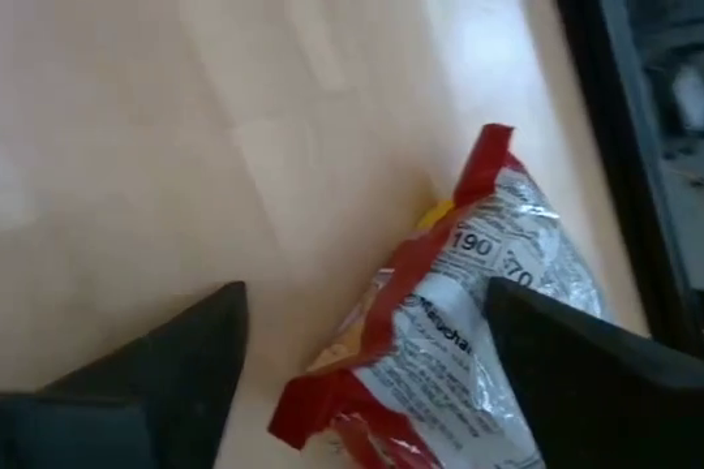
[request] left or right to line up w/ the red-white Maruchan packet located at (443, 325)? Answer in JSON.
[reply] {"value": "right"}
